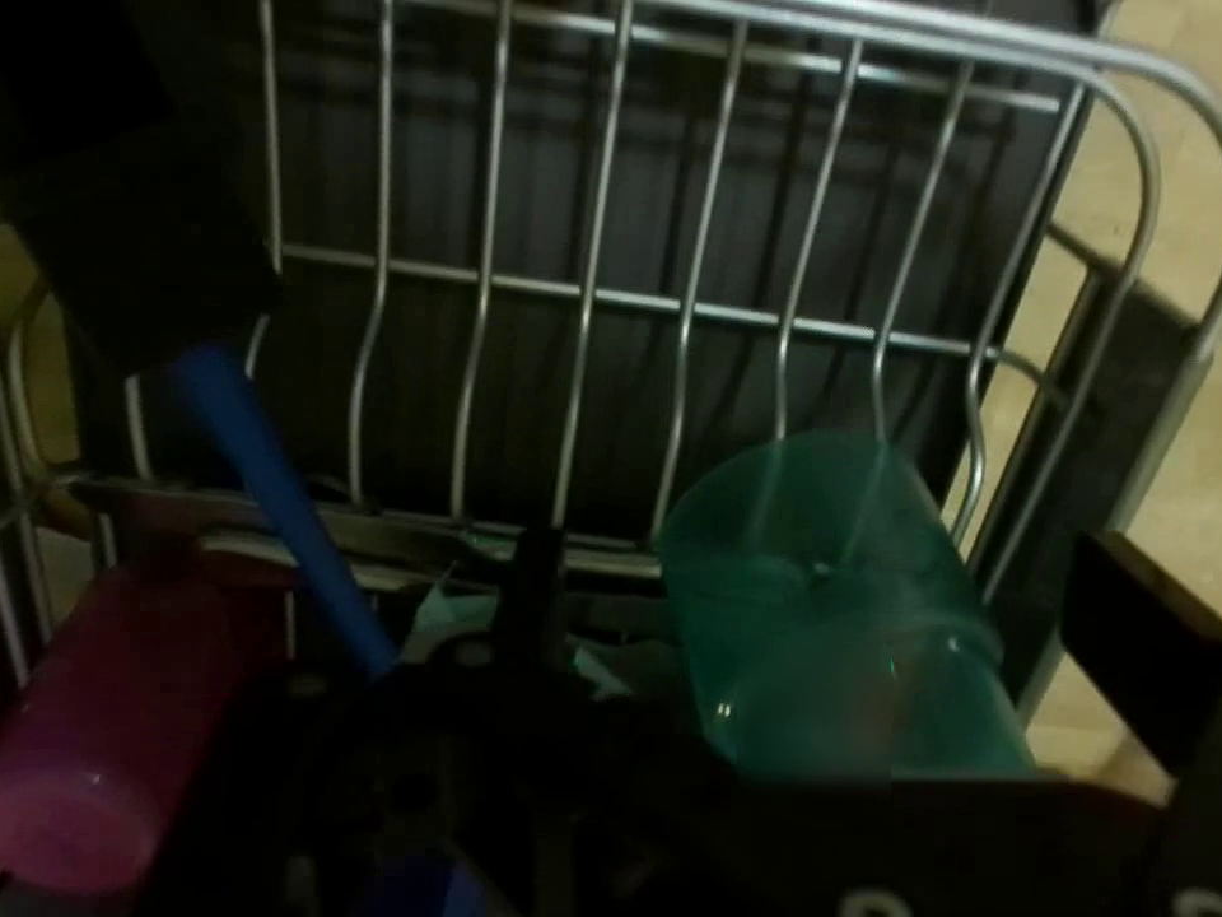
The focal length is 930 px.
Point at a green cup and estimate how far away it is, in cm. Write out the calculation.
Pixel: (833, 624)
Endpoints: (685, 668), (974, 587)
Apparent size = sqrt((974 - 685)^2 + (668 - 587)^2) = 300 px
True size ≈ 8.0 cm
Distance from the camera = focal length * true size / apparent size = 930 * 8.0 / 300 = 24.8 cm
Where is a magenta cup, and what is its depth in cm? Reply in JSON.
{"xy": [75, 808], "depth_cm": 26.7}
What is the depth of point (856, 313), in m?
0.305
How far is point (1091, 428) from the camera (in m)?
0.256
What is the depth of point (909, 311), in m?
0.304
